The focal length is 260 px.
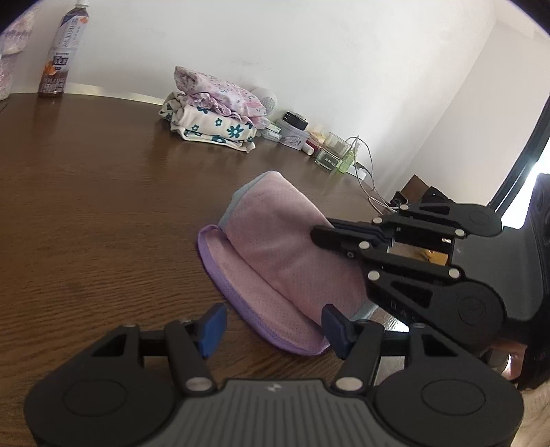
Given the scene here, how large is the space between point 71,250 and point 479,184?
1.798m

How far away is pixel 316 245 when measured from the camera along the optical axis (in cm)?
19.6

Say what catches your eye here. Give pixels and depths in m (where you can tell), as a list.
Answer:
- tea bottle (62, 51)
- brown wooden table (96, 206): 0.182 m

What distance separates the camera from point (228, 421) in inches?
1.79

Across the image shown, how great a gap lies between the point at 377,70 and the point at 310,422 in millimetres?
1102

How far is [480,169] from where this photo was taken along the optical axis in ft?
3.776

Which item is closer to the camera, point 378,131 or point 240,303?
point 240,303

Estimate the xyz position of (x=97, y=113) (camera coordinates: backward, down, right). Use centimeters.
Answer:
(-31.3, -23.1, -30.2)

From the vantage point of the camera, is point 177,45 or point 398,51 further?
point 398,51

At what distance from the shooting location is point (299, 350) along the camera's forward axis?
17.6 centimetres

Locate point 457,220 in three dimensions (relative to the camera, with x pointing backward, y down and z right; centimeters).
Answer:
(-15.2, -2.1, 13.4)

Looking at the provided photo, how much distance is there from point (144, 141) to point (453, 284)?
0.396 m

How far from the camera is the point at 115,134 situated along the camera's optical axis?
0.289m

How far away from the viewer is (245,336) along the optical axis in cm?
17.1

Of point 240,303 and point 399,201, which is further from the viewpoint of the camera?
point 399,201

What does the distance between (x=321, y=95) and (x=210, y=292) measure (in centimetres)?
82.1

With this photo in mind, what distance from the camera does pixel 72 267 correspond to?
0.132m

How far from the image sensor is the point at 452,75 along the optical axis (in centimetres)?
98.8
